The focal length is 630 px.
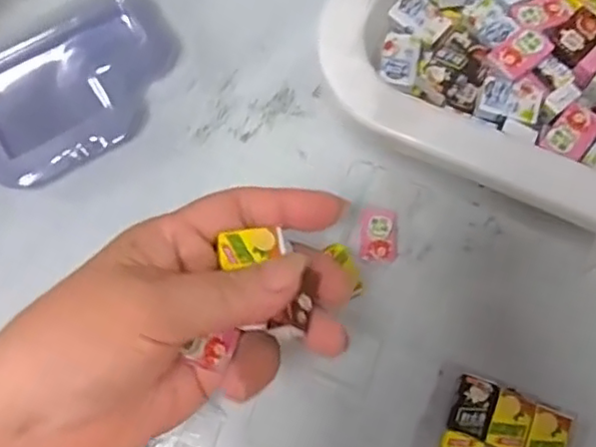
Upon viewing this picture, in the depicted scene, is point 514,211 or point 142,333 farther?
point 514,211

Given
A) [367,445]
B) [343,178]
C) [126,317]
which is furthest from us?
[343,178]

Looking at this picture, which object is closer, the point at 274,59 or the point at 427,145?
the point at 427,145

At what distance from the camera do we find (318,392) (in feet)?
0.951

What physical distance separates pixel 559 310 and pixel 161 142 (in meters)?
0.213

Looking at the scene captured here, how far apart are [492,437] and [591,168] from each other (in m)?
0.123

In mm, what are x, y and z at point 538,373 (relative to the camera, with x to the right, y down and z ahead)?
(111, 69, 287)

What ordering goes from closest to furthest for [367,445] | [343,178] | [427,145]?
1. [427,145]
2. [367,445]
3. [343,178]

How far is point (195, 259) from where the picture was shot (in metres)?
0.242

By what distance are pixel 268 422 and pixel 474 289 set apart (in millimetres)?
115

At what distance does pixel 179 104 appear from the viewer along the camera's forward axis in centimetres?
33.1

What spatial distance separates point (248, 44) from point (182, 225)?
0.473ft

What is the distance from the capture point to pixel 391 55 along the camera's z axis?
279mm

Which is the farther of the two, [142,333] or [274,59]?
[274,59]

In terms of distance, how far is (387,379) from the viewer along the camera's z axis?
29.1 cm

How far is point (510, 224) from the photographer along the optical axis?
1.007 ft

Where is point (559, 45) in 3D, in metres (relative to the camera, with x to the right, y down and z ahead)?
(0.114, -0.077, 0.269)

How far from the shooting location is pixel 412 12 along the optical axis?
285 mm

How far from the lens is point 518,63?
0.875 ft

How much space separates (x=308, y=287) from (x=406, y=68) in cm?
11.0

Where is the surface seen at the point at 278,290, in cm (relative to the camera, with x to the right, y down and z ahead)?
(-0.7, 2.4, 22.8)

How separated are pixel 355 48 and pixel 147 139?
125 millimetres

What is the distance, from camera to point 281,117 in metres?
0.329
